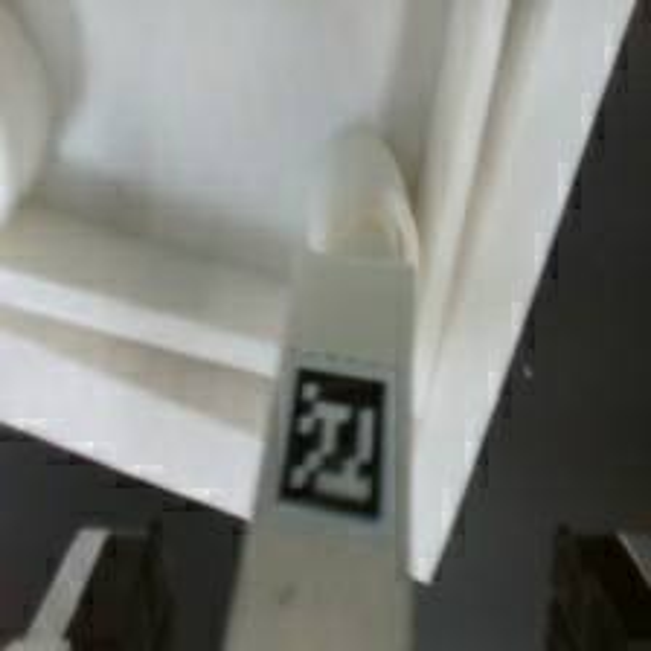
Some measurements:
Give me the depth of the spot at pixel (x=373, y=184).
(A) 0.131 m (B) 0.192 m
A
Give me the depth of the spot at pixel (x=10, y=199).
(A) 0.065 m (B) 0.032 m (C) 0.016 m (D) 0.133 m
D
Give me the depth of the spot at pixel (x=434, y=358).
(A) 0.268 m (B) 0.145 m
B
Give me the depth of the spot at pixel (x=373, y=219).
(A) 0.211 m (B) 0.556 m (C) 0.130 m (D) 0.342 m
C
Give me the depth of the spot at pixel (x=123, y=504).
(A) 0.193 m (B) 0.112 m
A
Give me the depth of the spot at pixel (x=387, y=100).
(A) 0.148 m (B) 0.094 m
A
